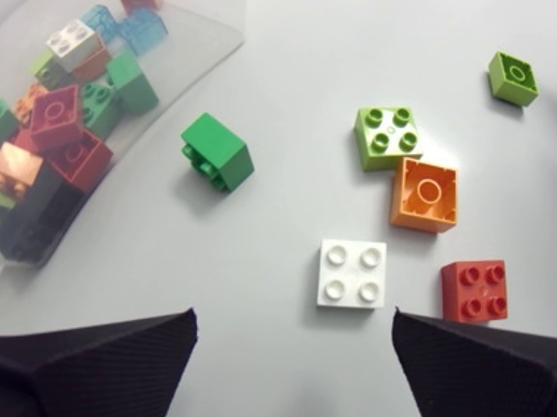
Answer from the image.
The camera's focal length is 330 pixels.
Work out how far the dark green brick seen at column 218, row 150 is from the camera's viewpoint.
About 6.2 in

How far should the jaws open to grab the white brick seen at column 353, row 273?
About 1.3 in

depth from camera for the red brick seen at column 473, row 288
About 5.9 in

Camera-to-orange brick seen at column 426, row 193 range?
About 6.6 in

